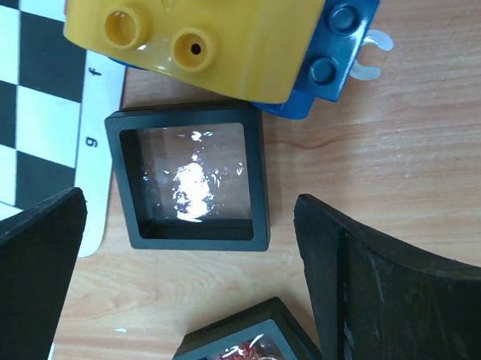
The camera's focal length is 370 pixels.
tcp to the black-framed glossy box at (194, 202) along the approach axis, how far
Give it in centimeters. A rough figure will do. Around 2 centimeters to go.
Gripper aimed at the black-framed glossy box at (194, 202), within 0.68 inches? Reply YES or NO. NO
